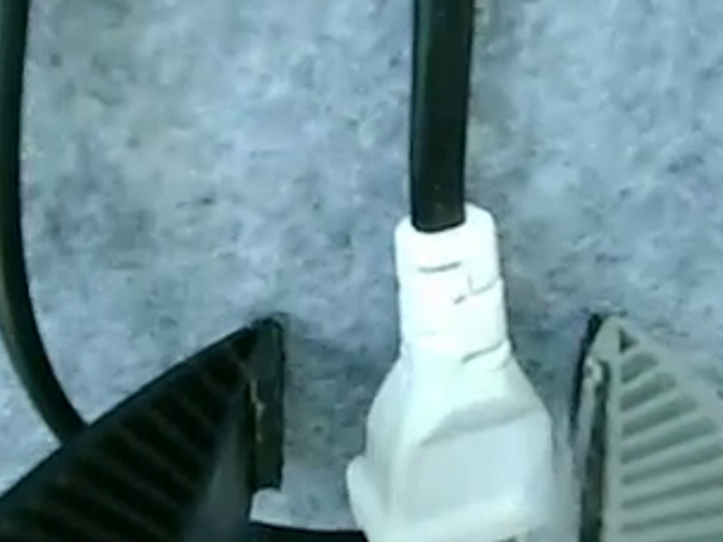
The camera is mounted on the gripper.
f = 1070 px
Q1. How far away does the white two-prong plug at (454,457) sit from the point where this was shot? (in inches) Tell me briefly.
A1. Somewhere near 4.5 in.

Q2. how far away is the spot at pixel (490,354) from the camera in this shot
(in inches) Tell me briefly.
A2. Depth: 4.3 in.

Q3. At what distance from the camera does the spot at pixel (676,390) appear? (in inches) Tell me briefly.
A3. I'd estimate 4.3 in.

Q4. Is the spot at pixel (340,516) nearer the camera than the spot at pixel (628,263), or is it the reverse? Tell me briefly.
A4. That would be the spot at pixel (628,263).

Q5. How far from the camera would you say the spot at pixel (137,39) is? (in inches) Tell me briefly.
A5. Roughly 3.8 in from the viewpoint.

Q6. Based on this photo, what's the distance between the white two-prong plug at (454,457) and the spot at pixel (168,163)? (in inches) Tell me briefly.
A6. Just about 1.7 in.

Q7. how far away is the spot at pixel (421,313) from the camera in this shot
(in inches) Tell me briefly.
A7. Depth: 4.2 in.

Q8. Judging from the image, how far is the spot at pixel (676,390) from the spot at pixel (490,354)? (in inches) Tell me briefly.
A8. ~0.7 in

